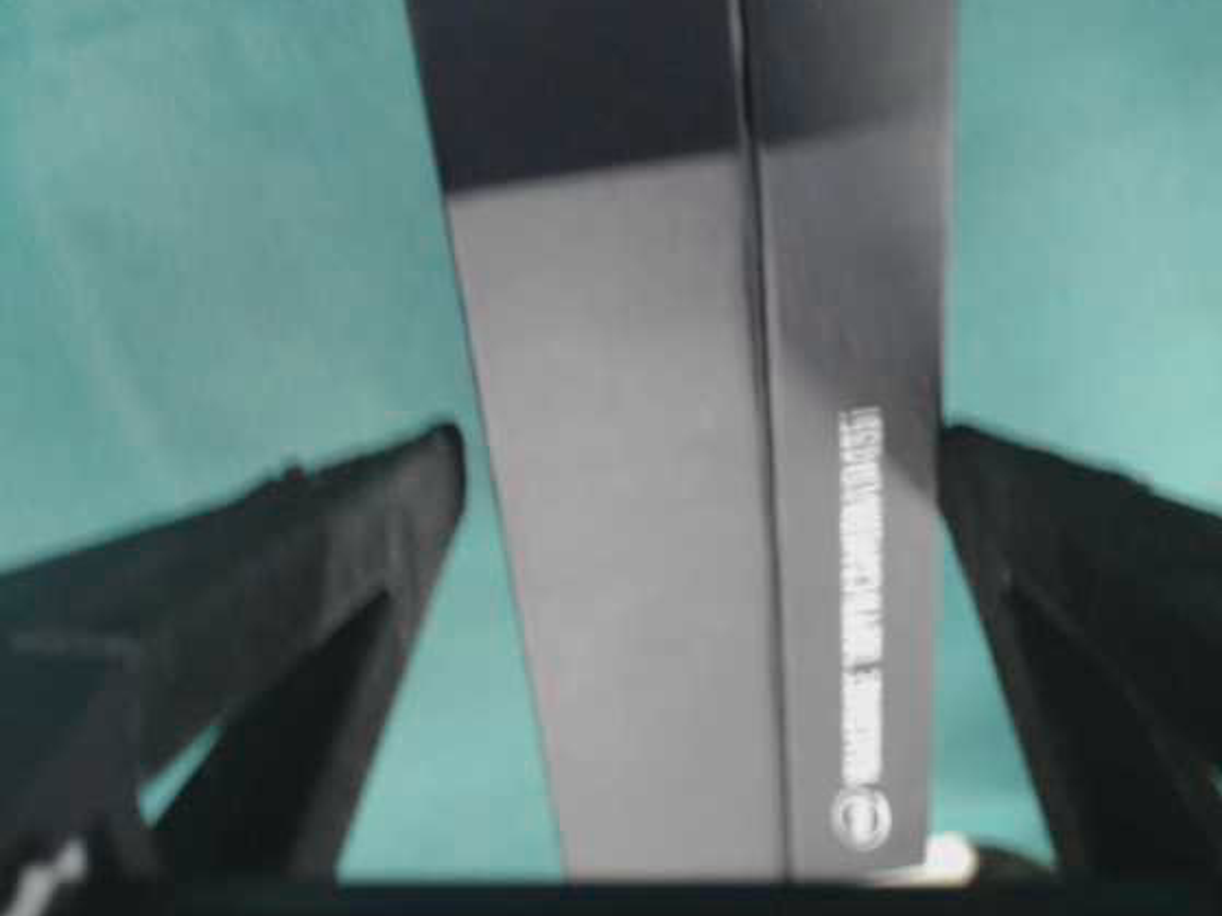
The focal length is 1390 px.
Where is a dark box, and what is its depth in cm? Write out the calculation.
Location: (702, 388)
Endpoints: (477, 382), (943, 382)
Span in the image = 943 - 477 = 466 px
Real span ≈ 5.2 cm
Depth = focal length · real span / span in the image = 1390 · 5.2 / 466 = 15.5 cm
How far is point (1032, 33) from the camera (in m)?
0.225
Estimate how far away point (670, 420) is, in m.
0.154
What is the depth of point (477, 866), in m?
0.317
